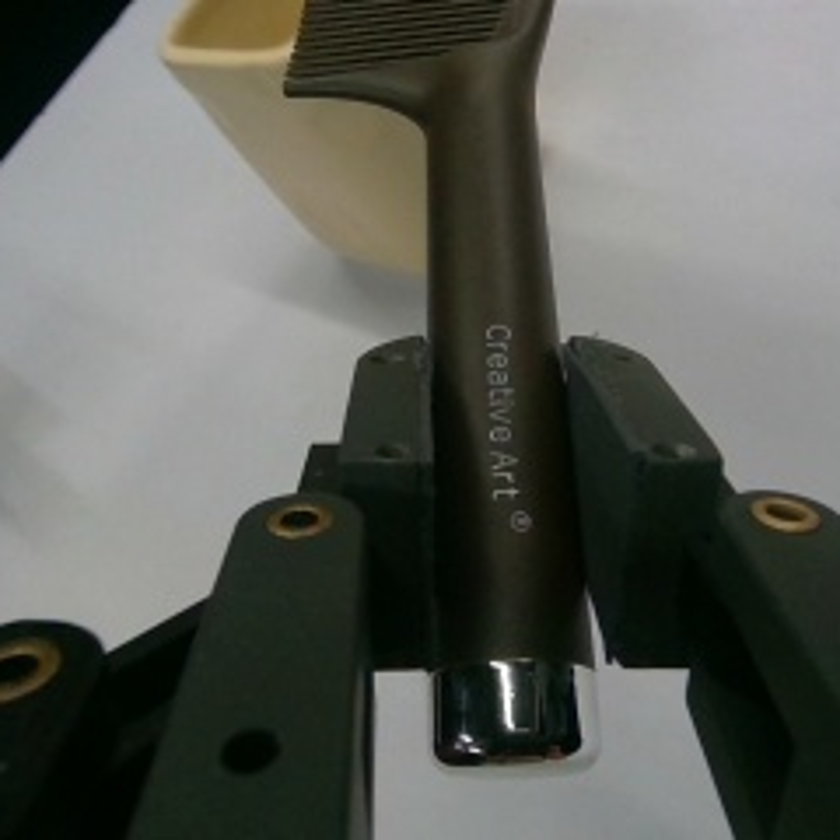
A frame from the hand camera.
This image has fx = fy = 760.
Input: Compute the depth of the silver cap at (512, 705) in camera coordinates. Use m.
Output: 0.078 m
